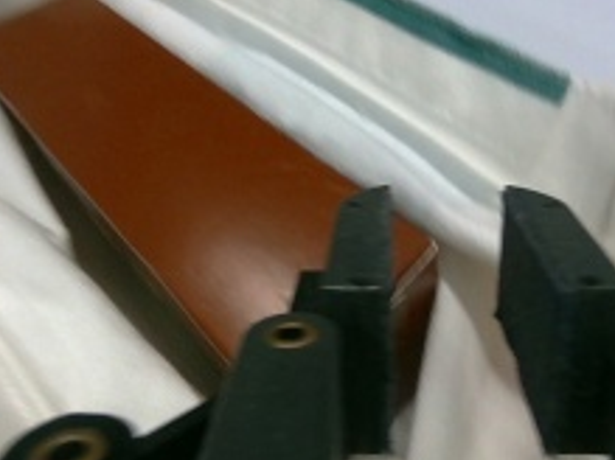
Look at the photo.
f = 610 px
Euclidean the box at x=181, y=175–the spot at x=506, y=43 (inches) = 7
the box at x=181, y=175 camera depth (inches) = 6
the spot at x=161, y=93 vs the spot at x=65, y=352 depth delta (inches) = 1
viewer distance to the spot at x=189, y=172 (inches) = 6
